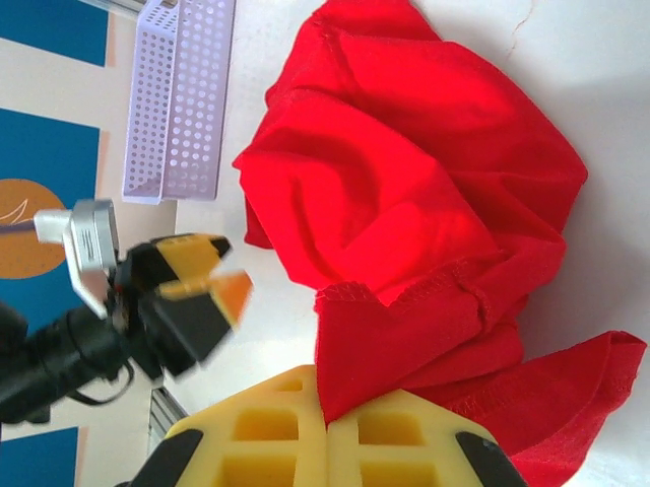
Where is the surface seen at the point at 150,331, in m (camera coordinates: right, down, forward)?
(-0.114, 0.058, 0.263)

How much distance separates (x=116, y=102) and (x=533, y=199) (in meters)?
0.737

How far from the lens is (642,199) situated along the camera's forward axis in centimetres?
18.8

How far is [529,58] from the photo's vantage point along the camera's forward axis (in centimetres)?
23.4

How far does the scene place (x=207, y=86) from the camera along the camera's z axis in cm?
56.1

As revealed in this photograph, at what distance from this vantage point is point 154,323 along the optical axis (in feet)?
0.852

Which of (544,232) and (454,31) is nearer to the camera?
(544,232)

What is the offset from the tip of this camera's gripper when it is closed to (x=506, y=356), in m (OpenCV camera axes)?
(0.069, 0.010, 0.058)

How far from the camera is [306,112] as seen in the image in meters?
0.256

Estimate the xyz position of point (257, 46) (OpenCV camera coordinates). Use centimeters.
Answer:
(-8.5, -25.5, 51.3)

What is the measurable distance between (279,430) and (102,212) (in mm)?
247

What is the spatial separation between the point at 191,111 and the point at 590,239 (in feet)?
1.654

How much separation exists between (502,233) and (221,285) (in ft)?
0.594

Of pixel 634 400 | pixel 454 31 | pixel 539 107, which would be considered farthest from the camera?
pixel 454 31

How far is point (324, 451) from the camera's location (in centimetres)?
5.9

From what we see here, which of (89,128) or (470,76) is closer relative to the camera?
(470,76)

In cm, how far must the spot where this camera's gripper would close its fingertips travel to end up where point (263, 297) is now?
37.9

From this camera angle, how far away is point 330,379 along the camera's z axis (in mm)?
76

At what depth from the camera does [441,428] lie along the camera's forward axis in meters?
0.064

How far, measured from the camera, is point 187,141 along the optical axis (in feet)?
1.805

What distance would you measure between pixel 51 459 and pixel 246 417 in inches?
33.15

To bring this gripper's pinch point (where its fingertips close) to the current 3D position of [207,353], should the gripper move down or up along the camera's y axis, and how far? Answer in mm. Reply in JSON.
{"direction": "down", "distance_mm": 43}

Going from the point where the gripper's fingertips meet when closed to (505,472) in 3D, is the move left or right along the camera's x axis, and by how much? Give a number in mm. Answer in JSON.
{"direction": "right", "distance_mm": 24}

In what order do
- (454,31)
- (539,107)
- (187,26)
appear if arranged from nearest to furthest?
(539,107), (454,31), (187,26)

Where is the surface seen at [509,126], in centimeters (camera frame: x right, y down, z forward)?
(10.2, -6.4, 21.7)

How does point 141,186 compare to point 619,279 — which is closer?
point 619,279

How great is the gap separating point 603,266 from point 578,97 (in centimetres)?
9.1
